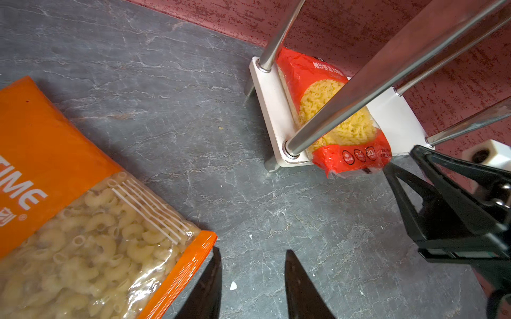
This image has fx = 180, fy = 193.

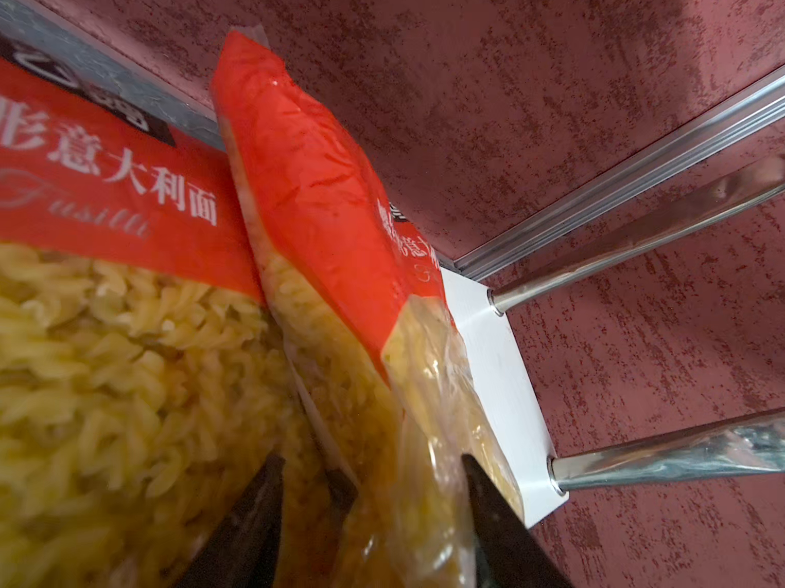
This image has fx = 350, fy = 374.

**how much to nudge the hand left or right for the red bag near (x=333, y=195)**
0.4 inches left

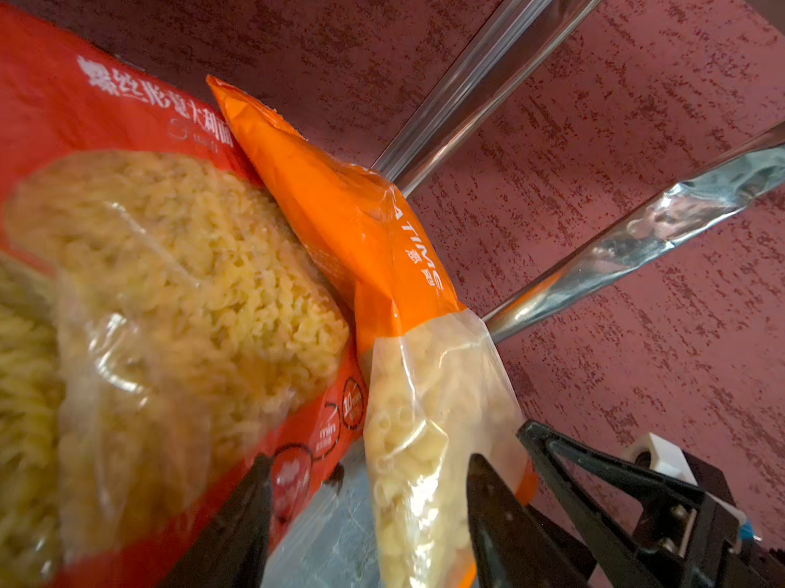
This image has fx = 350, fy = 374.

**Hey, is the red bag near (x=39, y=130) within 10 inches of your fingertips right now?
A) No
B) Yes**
B)

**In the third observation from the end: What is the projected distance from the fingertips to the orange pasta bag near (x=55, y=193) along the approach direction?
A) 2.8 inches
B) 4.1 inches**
A)

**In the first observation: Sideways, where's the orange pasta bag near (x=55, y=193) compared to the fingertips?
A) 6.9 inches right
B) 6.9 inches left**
B)

